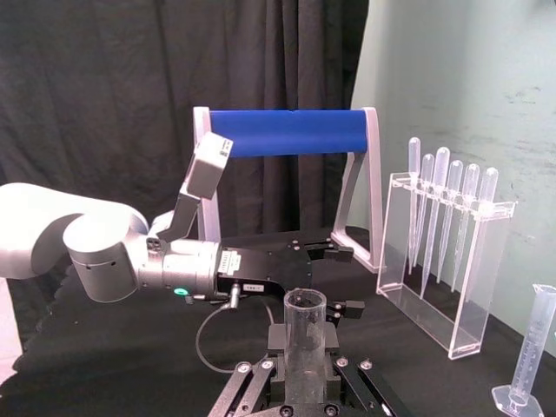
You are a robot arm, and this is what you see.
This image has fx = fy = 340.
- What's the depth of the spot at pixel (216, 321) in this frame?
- around 0.471 m
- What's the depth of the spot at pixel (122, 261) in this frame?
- around 0.327 m
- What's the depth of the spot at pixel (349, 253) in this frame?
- around 0.390 m
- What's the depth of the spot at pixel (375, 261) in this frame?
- around 0.589 m
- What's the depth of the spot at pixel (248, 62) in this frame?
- around 1.008 m
